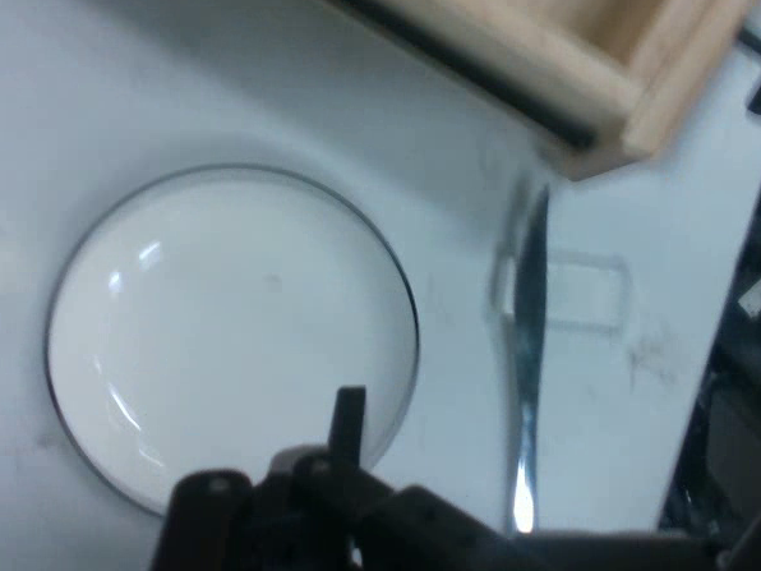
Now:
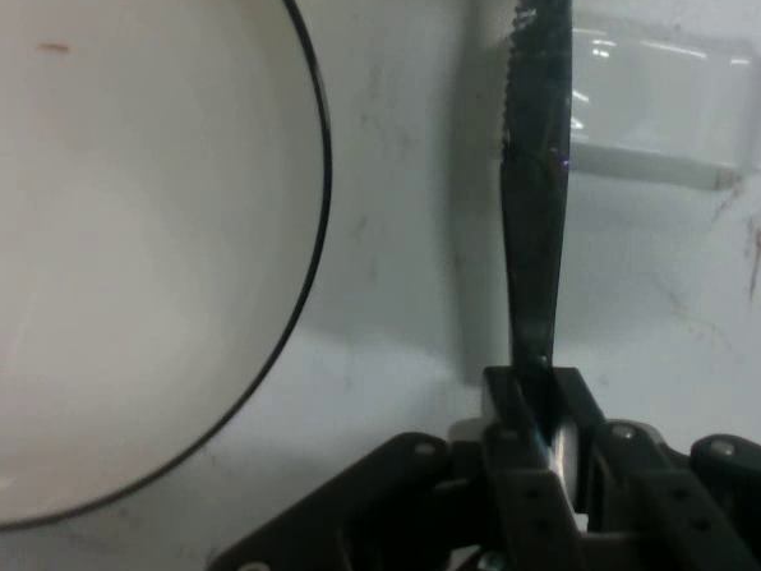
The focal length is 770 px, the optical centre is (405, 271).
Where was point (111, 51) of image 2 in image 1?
[300, 280]
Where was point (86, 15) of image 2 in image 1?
[287, 263]
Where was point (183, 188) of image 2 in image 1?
[336, 347]
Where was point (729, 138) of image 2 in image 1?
[613, 311]
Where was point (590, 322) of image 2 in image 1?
[549, 406]
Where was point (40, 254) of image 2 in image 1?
[263, 385]
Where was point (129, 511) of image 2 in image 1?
hidden
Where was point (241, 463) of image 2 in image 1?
hidden
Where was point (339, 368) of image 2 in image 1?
[418, 437]
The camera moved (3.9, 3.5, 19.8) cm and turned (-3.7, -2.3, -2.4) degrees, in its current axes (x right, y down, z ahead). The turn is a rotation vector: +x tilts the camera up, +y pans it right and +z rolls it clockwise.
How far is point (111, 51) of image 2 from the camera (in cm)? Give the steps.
In image 1: (300, 280)
Lens distortion: small
Corrected for the turn = (300, 280) rotated by (3.7, 2.3, 2.4) degrees = (332, 227)
Shift in x = 332 - 111 = 221 px
Pixels from centre = 332 - 405 = -73 px
Depth = (focal length · move right - pixels from centre · move ahead) / shift = (770 · 3.9 - (-73) · 19.8) / 221 = (3003 - (-1445.4)) / 221 = 4448.4 / 221 = 20.1 cm
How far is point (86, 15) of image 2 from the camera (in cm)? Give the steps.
In image 1: (287, 263)
Lens distortion: small
Corrected for the turn = (287, 263) rotated by (3.7, 2.3, 2.4) degrees = (320, 209)
Shift in x = 320 - 86 = 234 px
Pixels from centre = 320 - 405 = -85 px
Depth = (focal length · move right - pixels from centre · move ahead) / shift = (770 · 3.9 - (-85) · 19.8) / 234 = (3003 - (-1683)) / 234 = 4686 / 234 = 20.0 cm
